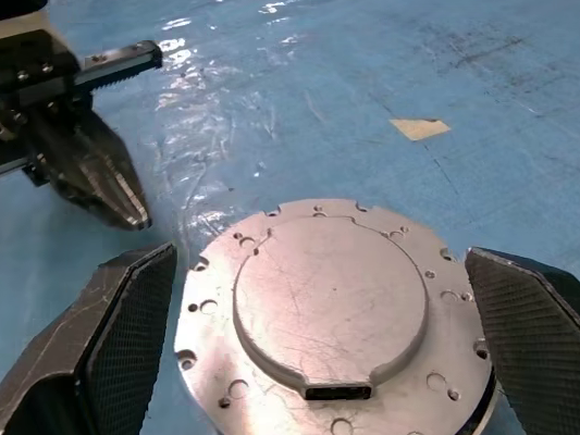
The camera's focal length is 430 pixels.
Prompt: Let me know the depth of the spot at (236, 194). (in centimetres)
Response: 24.7 centimetres

Prompt: Tell me the distance from the viewpoint to the spot at (448, 132). (in centimetres)
Response: 25.3 centimetres

Prompt: So how far away from us is the spot at (371, 19) in this picture? (in centimetres)
Response: 38.9 centimetres

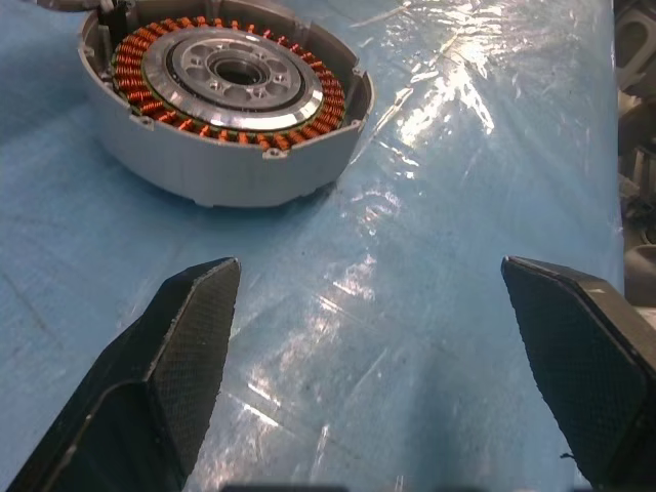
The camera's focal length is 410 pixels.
Prompt: Let me know the depth of the spot at (319, 424). (in centimetres)
Response: 10.4 centimetres

Prompt: Tell me the distance from the viewpoint to the spot at (506, 175). (in centimetres)
Response: 19.4 centimetres

Prompt: So how far away from us is the spot at (370, 55) in this picture? (in centimetres)
Response: 22.8 centimetres

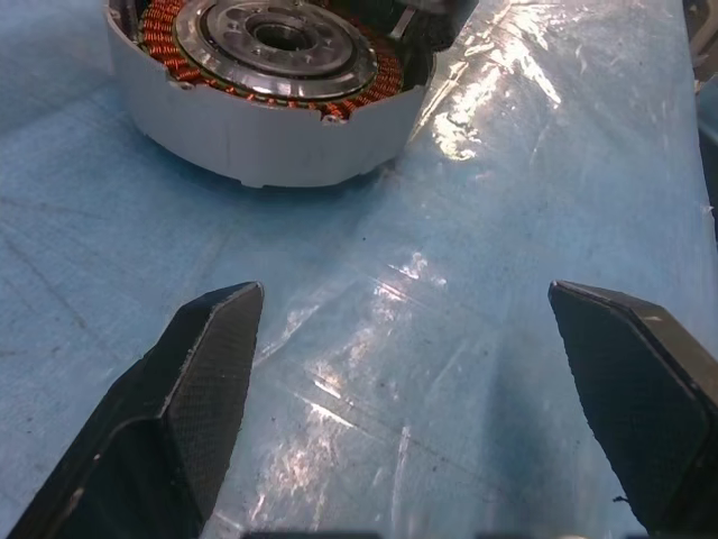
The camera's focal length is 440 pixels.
Prompt: Let me know the depth of the spot at (645, 172). (in centimetres)
Response: 19.4 centimetres

Prompt: Tell me the distance from the viewpoint to the spot at (444, 386). (in centimetres)
Response: 10.8 centimetres

Prompt: So how far away from us is the spot at (204, 55) in this picture? (in centimetres)
Response: 11.7 centimetres

